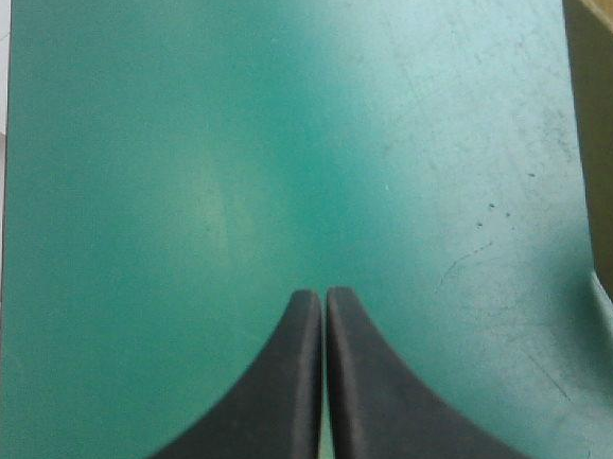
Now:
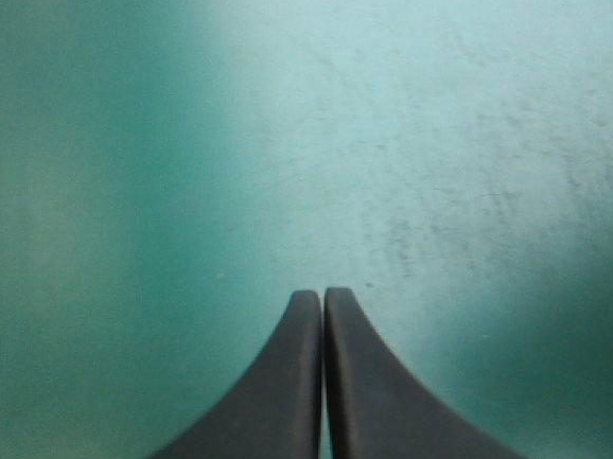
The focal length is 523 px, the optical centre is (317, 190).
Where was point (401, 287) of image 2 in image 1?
[565, 171]
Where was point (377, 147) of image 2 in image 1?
[516, 46]
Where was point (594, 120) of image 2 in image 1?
out of view
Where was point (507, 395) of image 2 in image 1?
out of view
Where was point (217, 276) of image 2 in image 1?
[382, 189]
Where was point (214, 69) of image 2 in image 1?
[343, 11]
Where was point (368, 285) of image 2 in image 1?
[530, 175]
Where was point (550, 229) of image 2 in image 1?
out of view
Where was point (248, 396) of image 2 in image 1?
on the gripper
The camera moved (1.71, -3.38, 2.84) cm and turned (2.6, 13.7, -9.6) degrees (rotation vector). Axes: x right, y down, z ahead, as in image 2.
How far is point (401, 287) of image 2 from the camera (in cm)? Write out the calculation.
In image 1: (565, 171)
Lens distortion: small
Corrected for the turn = (565, 171) rotated by (-2.6, -13.7, 9.6) degrees = (423, 224)
Parallax in y = 224 − 287 = -63 px
Pixels from centre = 224 − 190 = 34 px
Depth = (focal length × move down − pixels from centre × move ahead) / parallax = (523 × (-3.38) − 34 × 2.84) / (-63) = (-1767.74 − 96.56) / (-63) = -1864.3 / (-63) = 29.6 cm
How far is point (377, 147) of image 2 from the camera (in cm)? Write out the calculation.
In image 1: (516, 46)
Lens distortion: small
Corrected for the turn = (516, 46) rotated by (-2.6, -13.7, 9.6) degrees = (399, 102)
Parallax in y = 102 − 147 = -45 px
Pixels from centre = 102 − 190 = -88 px
Depth = (focal length × move down − pixels from centre × move ahead) / parallax = (523 × (-3.38) − (-88) × 2.84) / (-45) = (-1767.74 − (-249.92)) / (-45) = -1517.82 / (-45) = 33.7 cm
